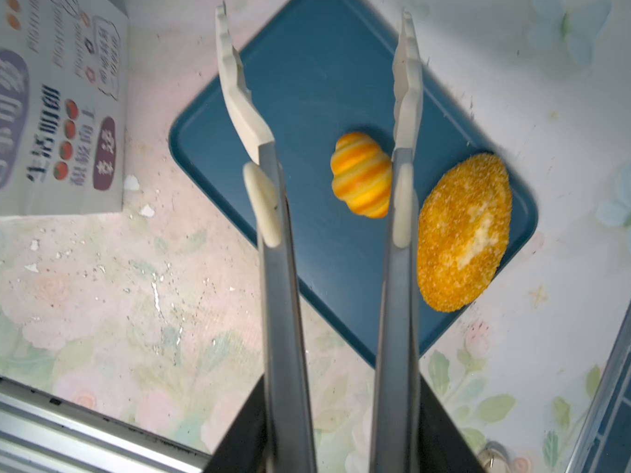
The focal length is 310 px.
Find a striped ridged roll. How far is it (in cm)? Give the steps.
Pixel: (361, 162)
Edge pixels: (361, 133), (361, 214)
Apparent span = 214 - 133 = 81 px
Real span ~ 8.3 cm
Depth = focal length * real span / apparent span = 310 * 8.3 / 81 = 31.8 cm
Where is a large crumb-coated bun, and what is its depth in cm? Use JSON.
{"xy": [466, 211], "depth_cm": 31.9}
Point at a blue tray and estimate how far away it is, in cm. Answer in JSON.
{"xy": [317, 60], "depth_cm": 36.3}
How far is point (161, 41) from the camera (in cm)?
35.9
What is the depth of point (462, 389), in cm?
39.2
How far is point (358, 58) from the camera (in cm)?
36.6
